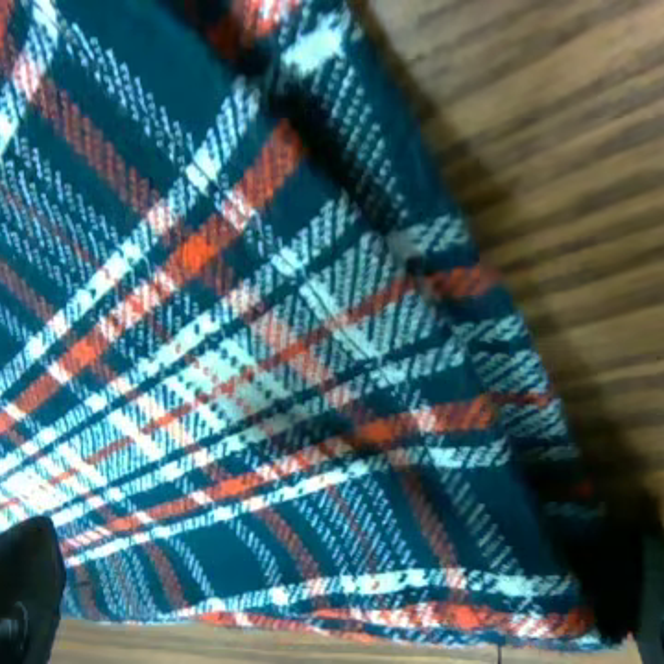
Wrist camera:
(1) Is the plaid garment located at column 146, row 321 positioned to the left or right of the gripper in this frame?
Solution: Hmm, left.
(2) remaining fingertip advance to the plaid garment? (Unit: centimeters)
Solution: It's 1.6 centimetres.
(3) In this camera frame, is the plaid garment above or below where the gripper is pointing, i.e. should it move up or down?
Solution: That's a move up.
